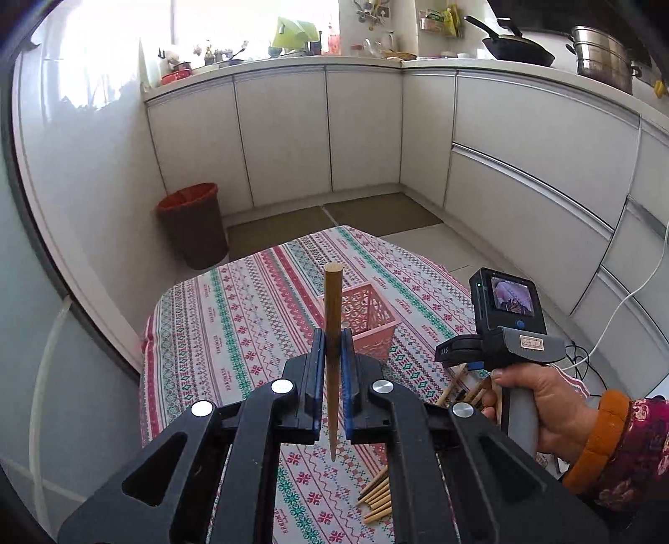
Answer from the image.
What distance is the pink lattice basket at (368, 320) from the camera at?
0.369 m

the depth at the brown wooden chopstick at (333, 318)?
0.109 m

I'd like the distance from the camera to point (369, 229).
1.141 m

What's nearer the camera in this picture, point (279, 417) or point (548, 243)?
Point (279, 417)

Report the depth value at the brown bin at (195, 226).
0.856 m

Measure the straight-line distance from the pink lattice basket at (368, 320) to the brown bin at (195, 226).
0.790 m

